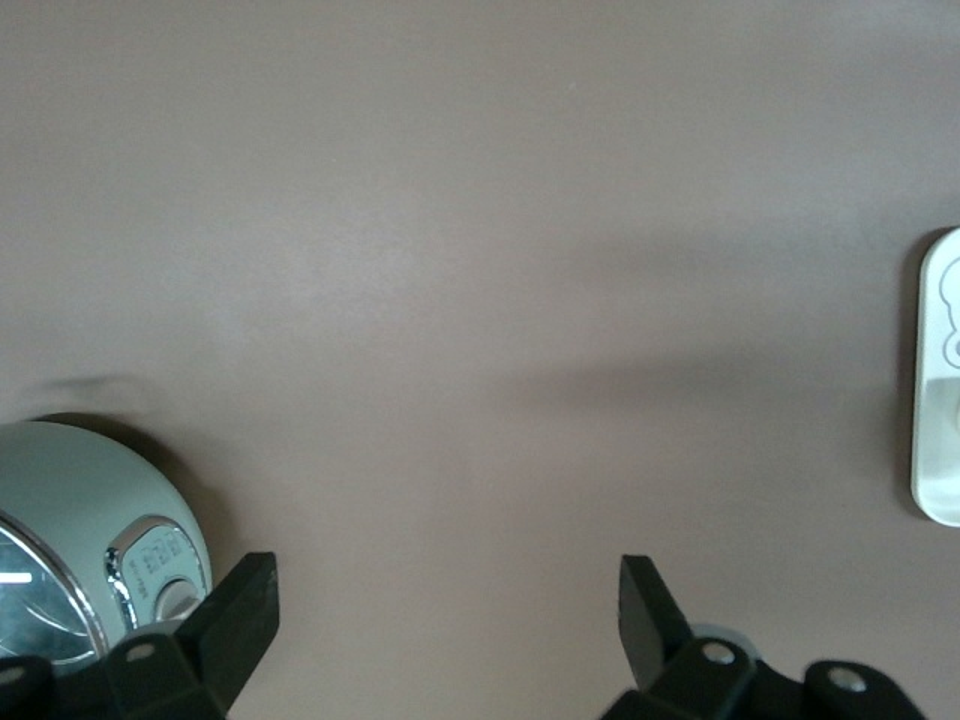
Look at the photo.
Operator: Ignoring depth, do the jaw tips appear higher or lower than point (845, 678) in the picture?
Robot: Higher
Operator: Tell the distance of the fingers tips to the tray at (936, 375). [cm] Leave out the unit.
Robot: 42.7
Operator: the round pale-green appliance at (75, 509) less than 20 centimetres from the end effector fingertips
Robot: No
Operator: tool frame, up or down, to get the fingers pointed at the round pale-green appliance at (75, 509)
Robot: down
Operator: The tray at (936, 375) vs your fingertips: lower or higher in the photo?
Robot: Higher
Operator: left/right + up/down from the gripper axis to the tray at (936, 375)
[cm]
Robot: right: 33.8; up: 3.3
